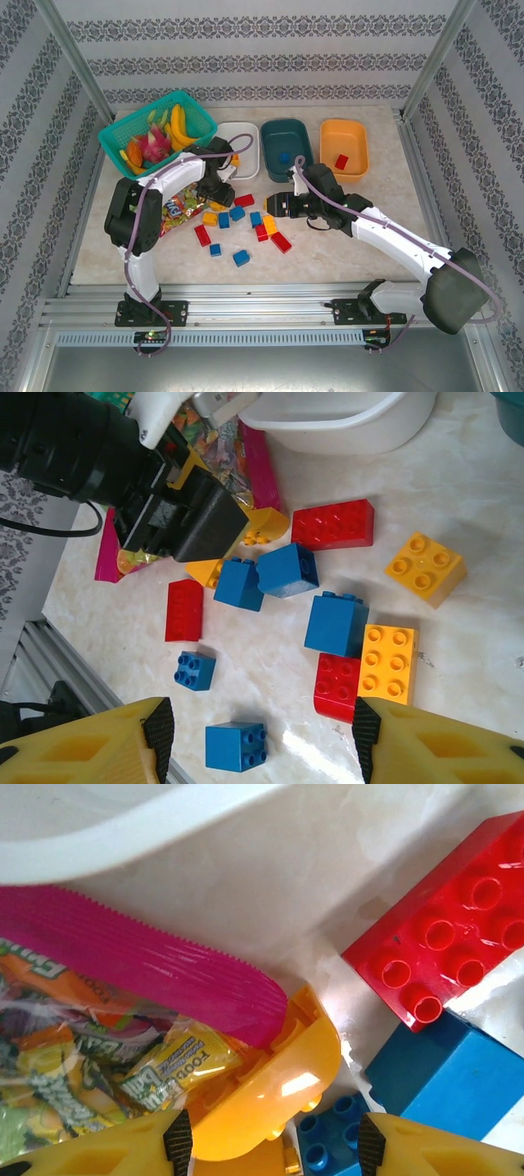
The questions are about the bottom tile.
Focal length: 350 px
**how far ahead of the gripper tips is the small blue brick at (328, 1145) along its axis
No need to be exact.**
2 centimetres.

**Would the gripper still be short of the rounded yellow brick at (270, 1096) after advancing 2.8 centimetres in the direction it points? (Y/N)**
N.

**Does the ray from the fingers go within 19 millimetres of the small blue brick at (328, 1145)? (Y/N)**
N.

